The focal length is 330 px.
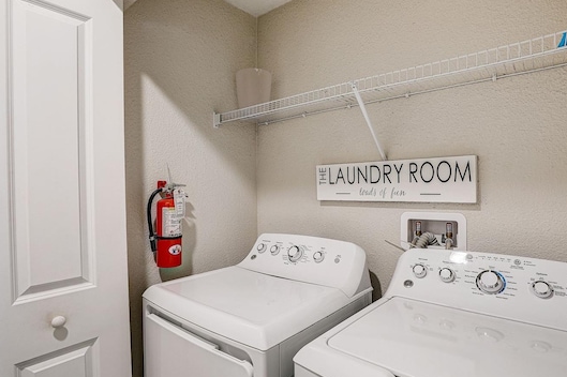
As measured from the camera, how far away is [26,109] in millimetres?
1078

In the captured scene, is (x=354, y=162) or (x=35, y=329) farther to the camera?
(x=354, y=162)

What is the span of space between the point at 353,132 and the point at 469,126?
53cm

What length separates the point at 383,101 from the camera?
156 centimetres

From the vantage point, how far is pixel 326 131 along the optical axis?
177 cm

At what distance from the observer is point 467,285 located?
1.11m

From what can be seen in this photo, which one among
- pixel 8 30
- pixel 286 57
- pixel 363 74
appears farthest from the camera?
pixel 286 57

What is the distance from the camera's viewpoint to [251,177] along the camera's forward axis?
6.79ft

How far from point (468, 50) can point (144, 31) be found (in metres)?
1.43

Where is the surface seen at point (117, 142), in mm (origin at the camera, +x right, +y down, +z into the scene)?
(-636, -174, 1282)

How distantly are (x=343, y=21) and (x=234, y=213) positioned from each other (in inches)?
47.2

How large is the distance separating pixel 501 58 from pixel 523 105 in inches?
7.9

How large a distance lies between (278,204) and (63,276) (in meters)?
1.12

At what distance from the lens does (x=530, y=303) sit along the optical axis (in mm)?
994

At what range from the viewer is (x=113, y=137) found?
1.27 metres

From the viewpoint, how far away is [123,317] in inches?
51.3

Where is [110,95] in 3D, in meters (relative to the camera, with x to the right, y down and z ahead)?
(-0.65, -0.35, 1.26)

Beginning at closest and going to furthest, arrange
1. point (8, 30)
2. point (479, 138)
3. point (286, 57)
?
point (8, 30), point (479, 138), point (286, 57)

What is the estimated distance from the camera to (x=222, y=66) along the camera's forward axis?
74.8 inches

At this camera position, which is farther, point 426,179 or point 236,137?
point 236,137

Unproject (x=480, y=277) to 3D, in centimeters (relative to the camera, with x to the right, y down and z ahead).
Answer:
(67, 30, 110)

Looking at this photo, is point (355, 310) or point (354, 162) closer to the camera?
point (355, 310)

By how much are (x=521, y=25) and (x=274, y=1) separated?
1.29 m
